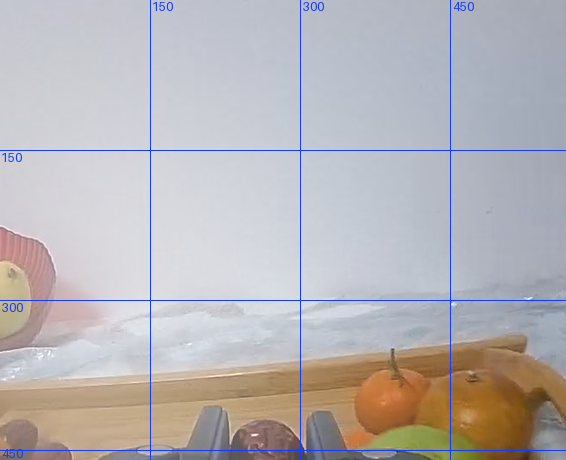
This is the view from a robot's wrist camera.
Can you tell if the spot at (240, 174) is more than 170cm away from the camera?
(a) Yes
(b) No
(b) No
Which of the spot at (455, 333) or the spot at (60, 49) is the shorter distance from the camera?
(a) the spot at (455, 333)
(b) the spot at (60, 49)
(a) the spot at (455, 333)
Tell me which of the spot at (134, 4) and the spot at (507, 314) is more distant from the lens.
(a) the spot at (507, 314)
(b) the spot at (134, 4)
(b) the spot at (134, 4)
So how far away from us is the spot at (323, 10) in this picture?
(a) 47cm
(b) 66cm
(b) 66cm
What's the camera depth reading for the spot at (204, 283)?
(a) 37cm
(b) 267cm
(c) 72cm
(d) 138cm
(c) 72cm
